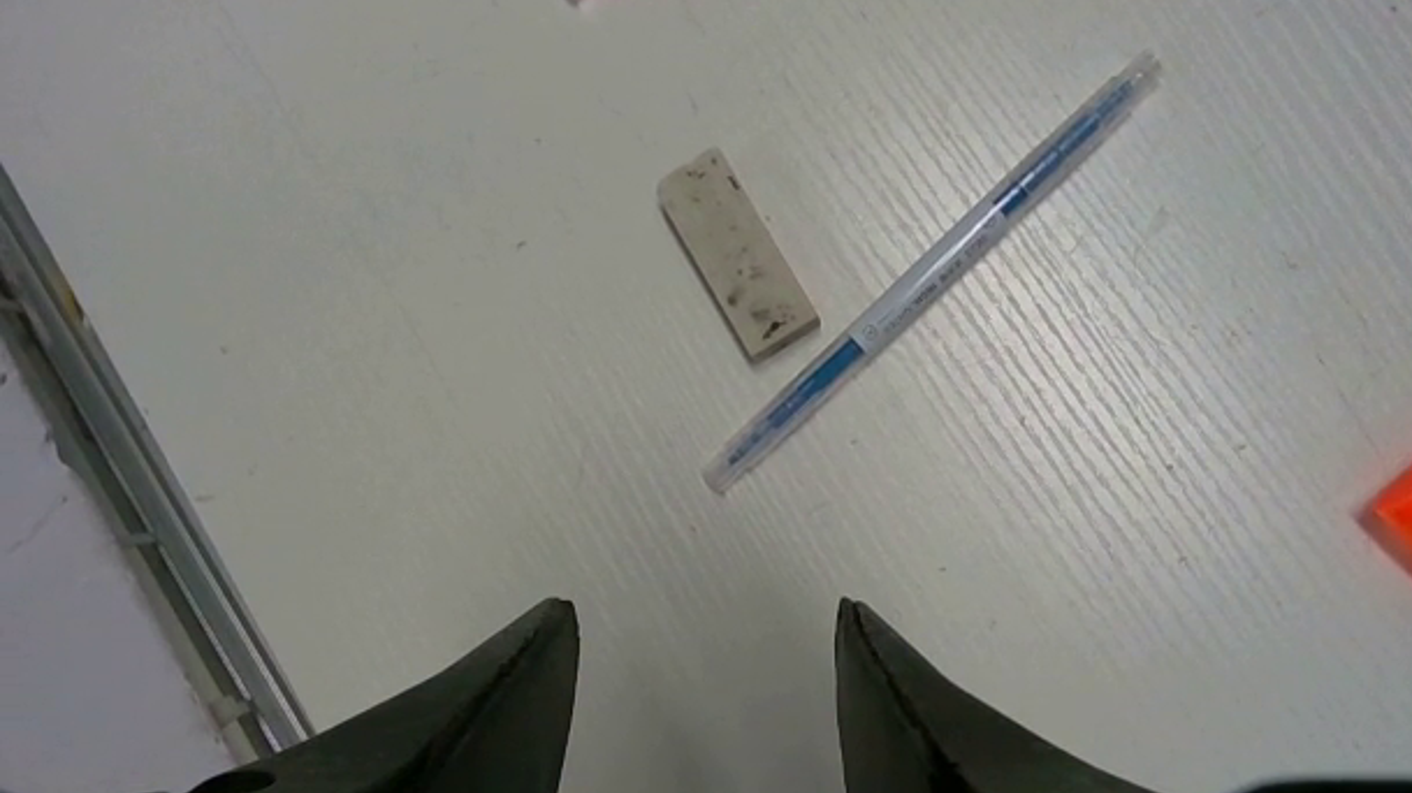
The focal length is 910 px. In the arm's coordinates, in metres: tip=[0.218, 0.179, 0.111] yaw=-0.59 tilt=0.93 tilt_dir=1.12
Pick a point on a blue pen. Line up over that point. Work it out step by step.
Blue pen: pixel (928, 277)
Where the gripper would land: (784, 593)
Offset right in the picture ≈ 0.038 m
Offset up in the picture ≈ 0.083 m
Picture right, in the arm's axes = (cos(yaw), sin(yaw)) = (cos(-0.59), sin(-0.59)) = (0.831, -0.556)
Picture up, in the arm's axes = (-sin(yaw), cos(yaw)) = (0.556, 0.831)
Move = offset right · picture right + offset up · picture up = 0.038 · (0.831, -0.556) + 0.083 · (0.556, 0.831) = (0.078, 0.048) m
Target = tip + move = (0.218, 0.179) + (0.078, 0.048) = (0.296, 0.227) m
Length of the move = √(0.078² + 0.048²) = 0.092 m
Lined up to begin with (within 0.02 m)? 0.092 ≥ 0.02, so no
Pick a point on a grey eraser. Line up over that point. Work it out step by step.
Grey eraser: pixel (738, 286)
Where the gripper would land: (784, 593)
Offset right in the picture ≈ -0.011 m
Offset up in the picture ≈ 0.081 m
Picture right, in the arm's axes = (cos(yaw), sin(yaw)) = (cos(-0.59), sin(-0.59)) = (0.831, -0.556)
Picture up, in the arm's axes = (-sin(yaw), cos(yaw)) = (0.556, 0.831)
Move = offset right · picture right + offset up · picture up = -0.011 · (0.831, -0.556) + 0.081 · (0.556, 0.831) = (0.036, 0.073) m
Target = tip + move = (0.218, 0.179) + (0.036, 0.073) = (0.254, 0.252) m
Length of the move = √(0.036² + 0.073²) = 0.081 m
Lined up to begin with (within 0.02 m)? 0.081 ≥ 0.02, so no
